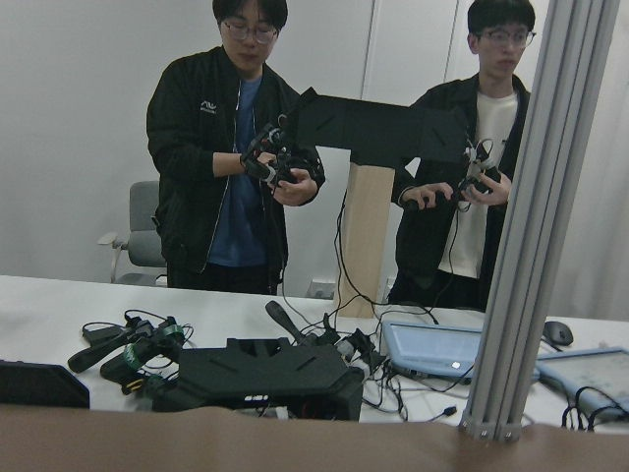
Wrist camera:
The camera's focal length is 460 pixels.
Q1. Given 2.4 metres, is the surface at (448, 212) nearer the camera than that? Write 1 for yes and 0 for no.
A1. 1

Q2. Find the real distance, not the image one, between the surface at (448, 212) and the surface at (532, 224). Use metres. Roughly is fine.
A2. Around 0.81 metres.

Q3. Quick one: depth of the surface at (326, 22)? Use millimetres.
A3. Around 2153 millimetres.

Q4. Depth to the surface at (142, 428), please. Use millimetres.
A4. Around 521 millimetres.

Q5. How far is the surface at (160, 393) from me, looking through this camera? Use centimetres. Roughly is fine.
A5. Around 60 centimetres.

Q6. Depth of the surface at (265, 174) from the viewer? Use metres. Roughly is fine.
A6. Around 1.09 metres.

